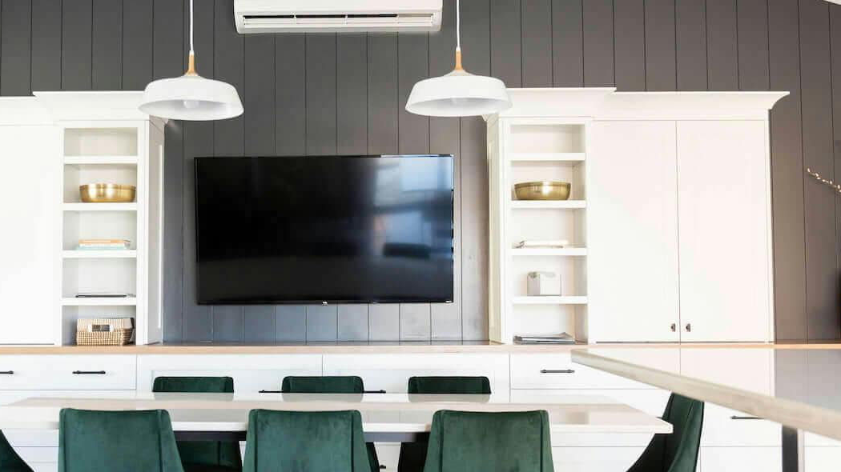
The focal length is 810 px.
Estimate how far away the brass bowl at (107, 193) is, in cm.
448.4
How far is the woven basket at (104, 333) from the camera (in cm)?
442.2
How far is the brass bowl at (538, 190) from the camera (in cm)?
439.1
